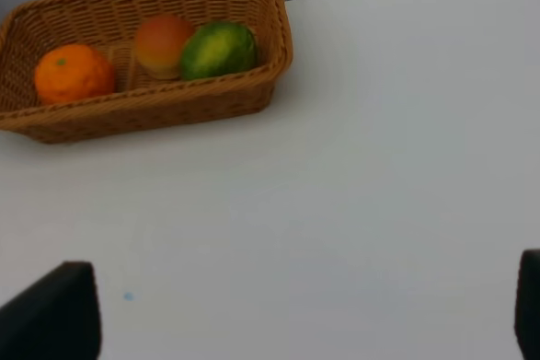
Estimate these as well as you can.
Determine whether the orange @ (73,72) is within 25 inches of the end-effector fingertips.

Yep

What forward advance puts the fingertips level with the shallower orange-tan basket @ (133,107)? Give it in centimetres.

35.3 centimetres

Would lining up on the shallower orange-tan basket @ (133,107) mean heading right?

Nope

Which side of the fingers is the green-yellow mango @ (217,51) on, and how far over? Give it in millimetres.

Left 67 millimetres

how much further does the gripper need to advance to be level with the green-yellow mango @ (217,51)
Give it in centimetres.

39.8 centimetres

